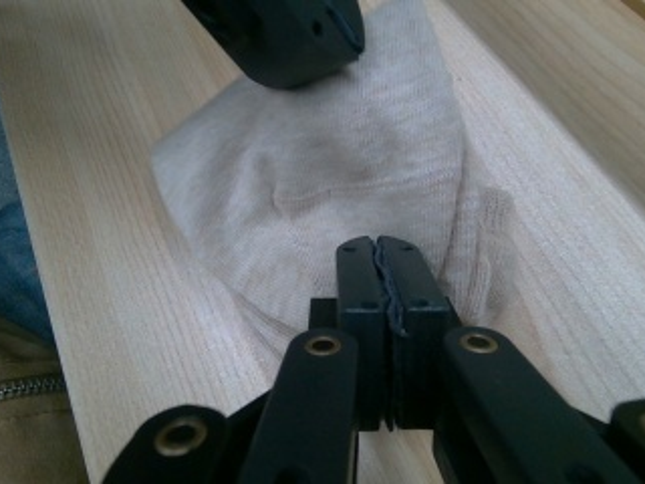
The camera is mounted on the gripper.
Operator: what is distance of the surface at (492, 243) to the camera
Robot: roughly 120 mm
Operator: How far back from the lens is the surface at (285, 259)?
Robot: roughly 115 mm
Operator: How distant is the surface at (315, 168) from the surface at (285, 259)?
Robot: roughly 27 mm
